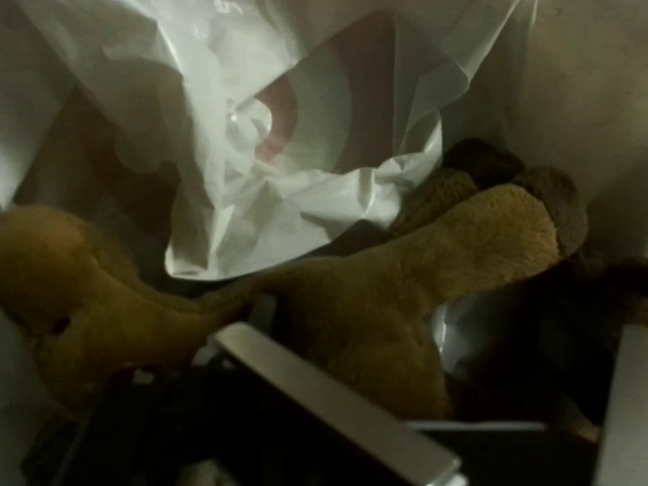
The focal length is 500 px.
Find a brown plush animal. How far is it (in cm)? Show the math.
Location: (483, 237)
Edge pixels: (30, 342), (551, 266)
Apparent size = √((551 - 30)² + (342 - 266)²) = 527 px
True size ≈ 14.9 cm
Depth = focal length · true size / apparent size = 500 · 14.9 / 527 = 14.1 cm
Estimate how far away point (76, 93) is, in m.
0.17
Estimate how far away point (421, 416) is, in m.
0.13
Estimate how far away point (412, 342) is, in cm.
13.6
